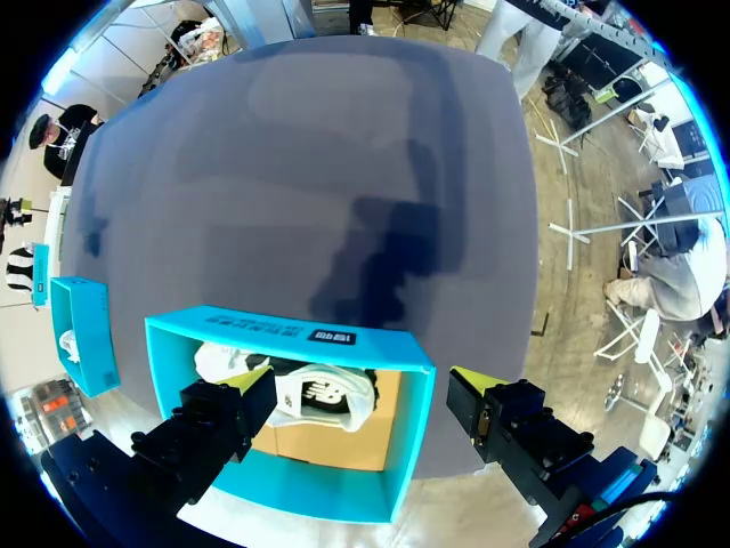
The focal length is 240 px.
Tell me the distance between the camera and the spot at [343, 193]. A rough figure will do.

36 centimeters

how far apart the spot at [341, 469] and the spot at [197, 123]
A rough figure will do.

78 centimeters

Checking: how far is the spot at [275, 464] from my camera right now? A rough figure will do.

34 centimeters

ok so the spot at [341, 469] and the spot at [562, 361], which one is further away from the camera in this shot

the spot at [562, 361]

